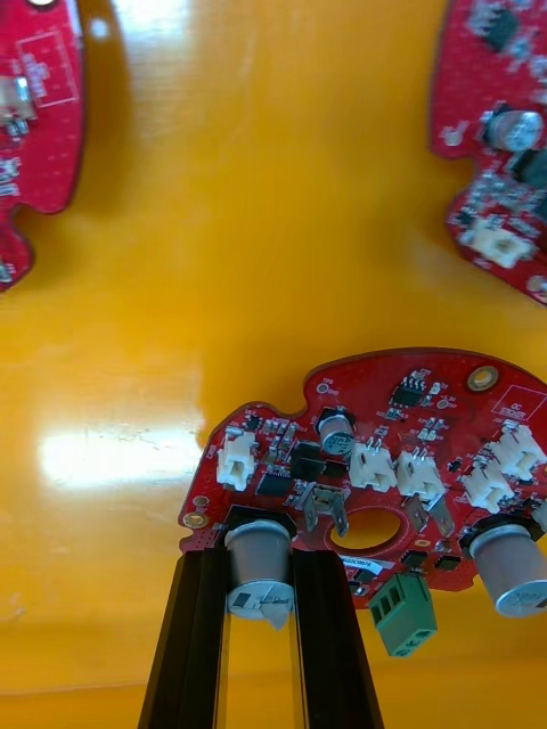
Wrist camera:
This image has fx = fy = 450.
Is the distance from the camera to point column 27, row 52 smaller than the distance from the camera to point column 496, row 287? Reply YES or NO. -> YES.
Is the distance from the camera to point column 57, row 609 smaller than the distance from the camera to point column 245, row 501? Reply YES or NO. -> NO.
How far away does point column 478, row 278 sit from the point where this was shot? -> 105 mm.
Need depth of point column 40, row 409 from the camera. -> 116 mm.
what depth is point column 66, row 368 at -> 111 mm.
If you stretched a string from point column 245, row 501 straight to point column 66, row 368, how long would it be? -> 55 mm.
